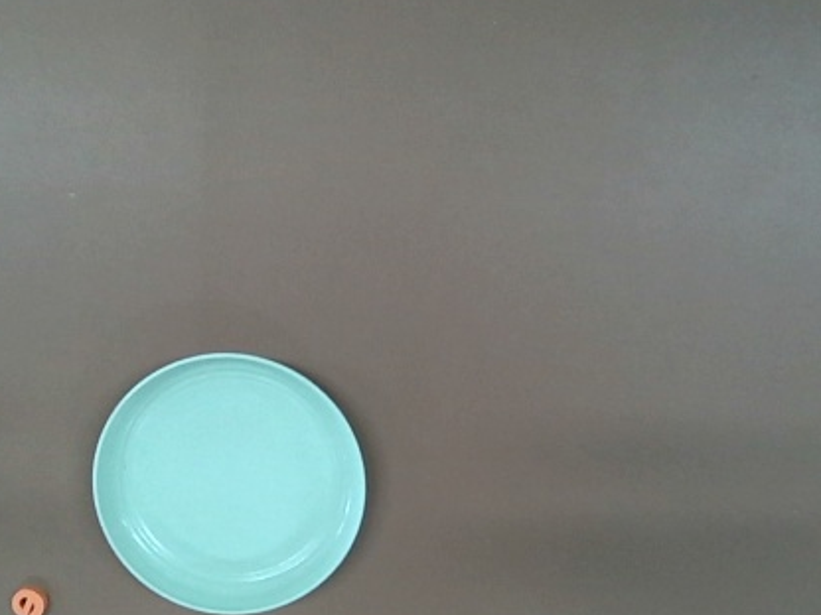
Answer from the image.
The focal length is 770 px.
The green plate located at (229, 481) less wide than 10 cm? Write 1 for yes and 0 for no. 0
